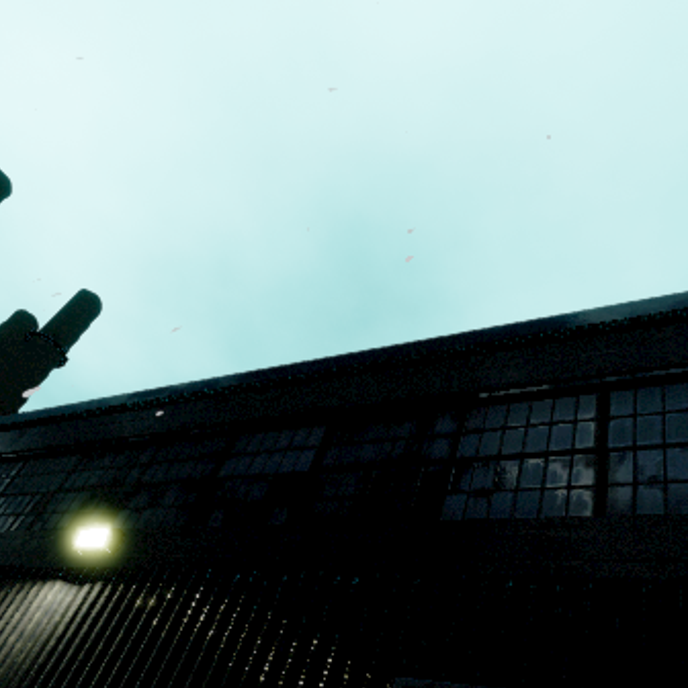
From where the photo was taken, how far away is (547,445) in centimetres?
531

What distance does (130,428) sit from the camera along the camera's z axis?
8283 mm

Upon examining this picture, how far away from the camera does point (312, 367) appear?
7.30m

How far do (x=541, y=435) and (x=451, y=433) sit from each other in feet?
2.67

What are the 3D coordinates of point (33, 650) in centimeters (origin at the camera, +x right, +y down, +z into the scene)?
(-289, 283, 561)

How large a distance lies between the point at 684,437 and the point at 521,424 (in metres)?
1.25

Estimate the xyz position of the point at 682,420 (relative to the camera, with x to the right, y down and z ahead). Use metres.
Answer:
(2.52, 0.59, 4.97)

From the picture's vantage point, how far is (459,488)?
5.32m

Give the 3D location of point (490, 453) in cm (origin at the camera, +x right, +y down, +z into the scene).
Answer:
(123, 93, 550)

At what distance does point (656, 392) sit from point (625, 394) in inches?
8.8

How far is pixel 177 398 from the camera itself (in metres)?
8.24

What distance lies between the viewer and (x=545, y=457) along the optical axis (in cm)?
521

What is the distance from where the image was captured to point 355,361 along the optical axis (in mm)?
7028

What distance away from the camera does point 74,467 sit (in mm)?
8401

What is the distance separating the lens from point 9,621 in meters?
6.11
